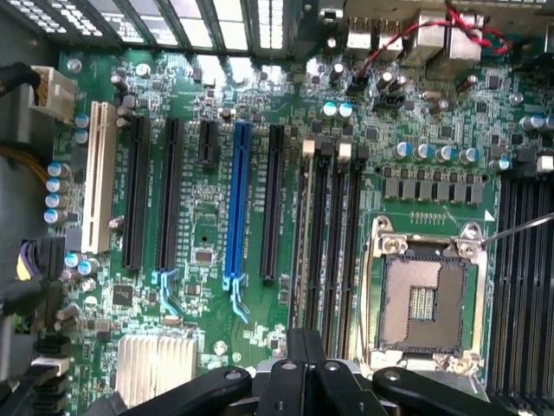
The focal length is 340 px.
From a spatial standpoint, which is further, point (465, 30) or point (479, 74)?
point (479, 74)

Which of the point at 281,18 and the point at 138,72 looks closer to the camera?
the point at 281,18

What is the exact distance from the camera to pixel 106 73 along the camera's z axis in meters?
0.21

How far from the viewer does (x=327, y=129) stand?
8.23 inches

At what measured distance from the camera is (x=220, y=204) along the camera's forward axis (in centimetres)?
20.9

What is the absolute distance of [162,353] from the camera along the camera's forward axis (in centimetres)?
20.1

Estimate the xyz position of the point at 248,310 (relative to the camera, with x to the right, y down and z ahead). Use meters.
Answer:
(-0.017, 0.060, 0.208)

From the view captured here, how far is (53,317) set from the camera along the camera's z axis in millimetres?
199

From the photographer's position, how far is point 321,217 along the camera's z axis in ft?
0.68

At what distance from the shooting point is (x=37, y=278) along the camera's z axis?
15.6cm

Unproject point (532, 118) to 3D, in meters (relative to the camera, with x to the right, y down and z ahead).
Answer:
(0.154, -0.056, 0.202)

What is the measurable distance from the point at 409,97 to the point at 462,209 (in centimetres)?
7.7

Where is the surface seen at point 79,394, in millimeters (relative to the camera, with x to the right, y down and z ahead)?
(-121, 112, 207)

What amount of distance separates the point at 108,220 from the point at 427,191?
19.1 cm

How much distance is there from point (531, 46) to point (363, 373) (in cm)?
21.5

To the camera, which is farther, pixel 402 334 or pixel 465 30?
pixel 402 334

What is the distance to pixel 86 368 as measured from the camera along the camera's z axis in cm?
20.8

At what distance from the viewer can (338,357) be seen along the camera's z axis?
0.21 m

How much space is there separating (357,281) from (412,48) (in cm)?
13.7

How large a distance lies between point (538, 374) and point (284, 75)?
0.24m

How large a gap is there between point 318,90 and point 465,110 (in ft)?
0.30
